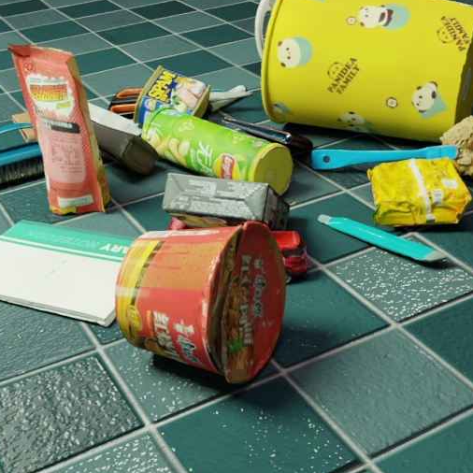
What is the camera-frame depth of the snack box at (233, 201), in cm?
94.3
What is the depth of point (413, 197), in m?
0.969
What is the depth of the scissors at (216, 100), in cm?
130.5
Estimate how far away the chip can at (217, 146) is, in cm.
110.3
